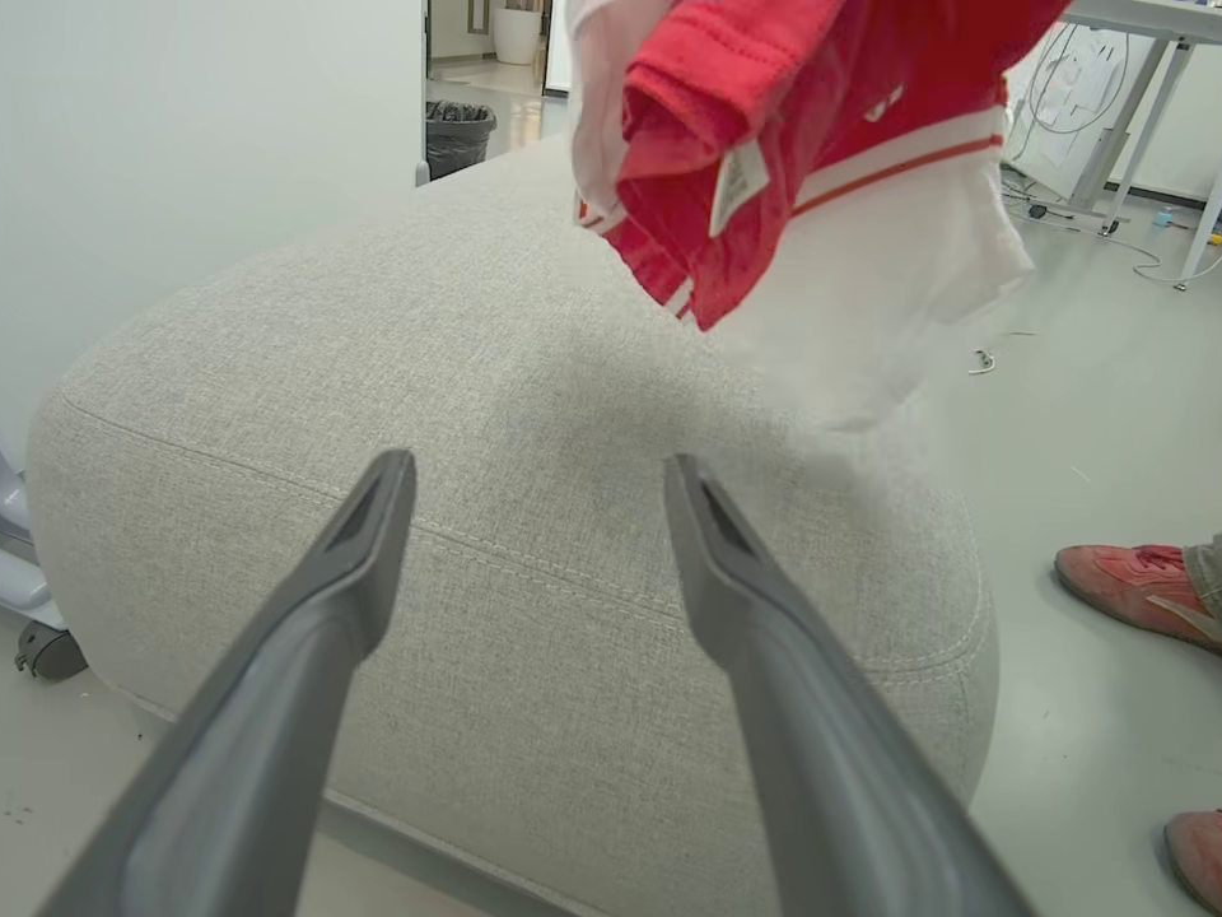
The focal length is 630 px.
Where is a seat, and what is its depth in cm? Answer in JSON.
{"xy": [470, 382], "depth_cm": 32.9}
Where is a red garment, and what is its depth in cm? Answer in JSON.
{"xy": [749, 126], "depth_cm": 14.8}
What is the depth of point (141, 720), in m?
0.52
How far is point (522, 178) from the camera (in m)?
0.64
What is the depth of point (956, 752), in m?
0.24
